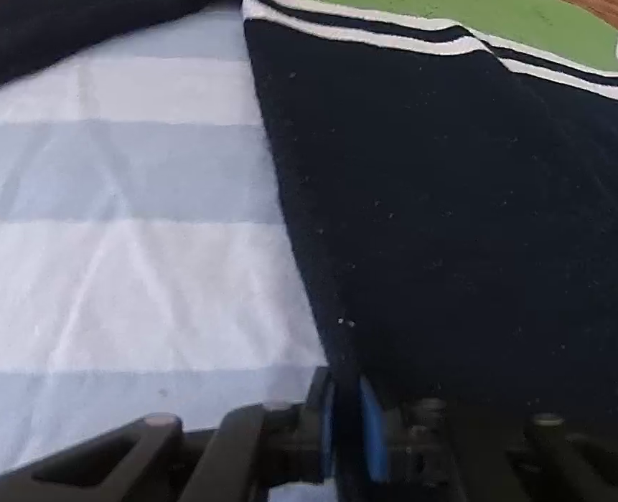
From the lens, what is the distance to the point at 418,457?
94mm

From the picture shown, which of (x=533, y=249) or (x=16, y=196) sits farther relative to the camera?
(x=533, y=249)

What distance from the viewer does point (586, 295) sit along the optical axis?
212 millimetres

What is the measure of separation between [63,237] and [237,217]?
0.068m

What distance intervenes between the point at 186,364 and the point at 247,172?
0.093 meters

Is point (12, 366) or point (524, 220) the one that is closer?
point (12, 366)

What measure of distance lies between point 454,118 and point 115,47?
0.188 metres

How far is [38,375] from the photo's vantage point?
0.151 m

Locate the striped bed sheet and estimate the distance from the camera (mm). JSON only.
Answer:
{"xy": [40, 252], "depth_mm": 179}

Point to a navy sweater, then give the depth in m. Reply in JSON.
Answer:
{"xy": [492, 194], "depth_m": 0.242}

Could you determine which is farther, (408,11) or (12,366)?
(408,11)

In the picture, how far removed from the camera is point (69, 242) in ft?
0.605

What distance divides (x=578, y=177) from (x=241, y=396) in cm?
20.9

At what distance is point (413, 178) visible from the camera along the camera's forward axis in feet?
0.785

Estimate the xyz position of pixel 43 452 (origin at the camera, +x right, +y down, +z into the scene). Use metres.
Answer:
(-0.079, 0.058, 0.137)

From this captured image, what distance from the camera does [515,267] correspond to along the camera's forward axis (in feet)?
0.708

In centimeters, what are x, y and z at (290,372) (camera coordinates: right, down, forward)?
(-0.6, 3.9, 17.3)

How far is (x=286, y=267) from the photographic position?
0.200 m

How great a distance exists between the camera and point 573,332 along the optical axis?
0.199 metres
